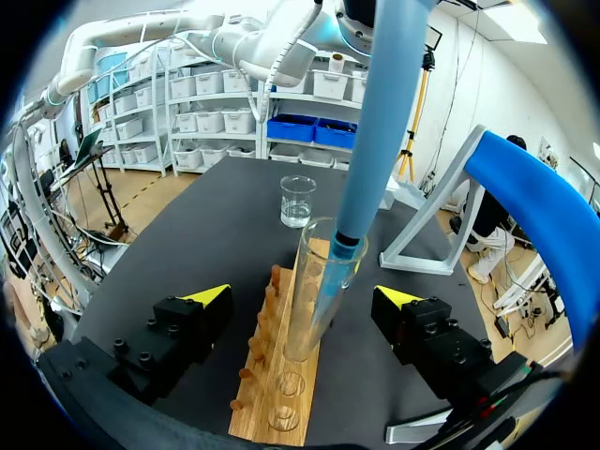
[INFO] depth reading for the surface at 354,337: 216 mm
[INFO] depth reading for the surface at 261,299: 253 mm
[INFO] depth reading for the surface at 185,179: 2024 mm
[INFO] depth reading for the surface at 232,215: 394 mm
